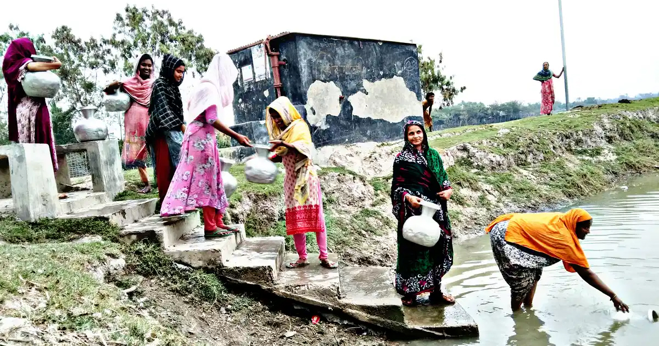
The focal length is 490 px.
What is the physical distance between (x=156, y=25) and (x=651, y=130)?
20.0 metres

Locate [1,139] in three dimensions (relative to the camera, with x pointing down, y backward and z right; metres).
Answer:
(-1.64, -24.03, -16.15)

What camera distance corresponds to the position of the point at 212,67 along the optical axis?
4.69m

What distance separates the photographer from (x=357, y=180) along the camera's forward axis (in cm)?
921

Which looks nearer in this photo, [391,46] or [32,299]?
[32,299]

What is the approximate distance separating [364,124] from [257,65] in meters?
3.05

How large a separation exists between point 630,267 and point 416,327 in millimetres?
3151

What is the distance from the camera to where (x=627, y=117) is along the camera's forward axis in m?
16.5

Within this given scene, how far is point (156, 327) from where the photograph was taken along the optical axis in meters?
3.22

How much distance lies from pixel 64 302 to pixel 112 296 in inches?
16.6

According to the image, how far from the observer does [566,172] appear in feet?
40.5

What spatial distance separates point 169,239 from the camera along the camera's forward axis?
4.60 meters

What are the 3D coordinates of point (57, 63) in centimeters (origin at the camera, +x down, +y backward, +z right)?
(-121, -539, -301)

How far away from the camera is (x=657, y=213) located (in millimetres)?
8344

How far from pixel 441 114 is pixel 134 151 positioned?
102 ft

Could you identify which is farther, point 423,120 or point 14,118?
point 423,120

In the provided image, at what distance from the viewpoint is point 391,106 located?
41.8 feet

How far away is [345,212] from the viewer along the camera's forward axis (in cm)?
849

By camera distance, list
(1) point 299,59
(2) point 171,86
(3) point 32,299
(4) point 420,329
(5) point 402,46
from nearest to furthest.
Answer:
1. (3) point 32,299
2. (4) point 420,329
3. (2) point 171,86
4. (1) point 299,59
5. (5) point 402,46

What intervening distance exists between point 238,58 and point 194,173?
8702mm

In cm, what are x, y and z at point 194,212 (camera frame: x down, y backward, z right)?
(45, -558, -155)

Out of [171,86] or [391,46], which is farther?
[391,46]

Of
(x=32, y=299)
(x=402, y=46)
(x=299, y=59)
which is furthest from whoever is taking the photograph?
(x=402, y=46)
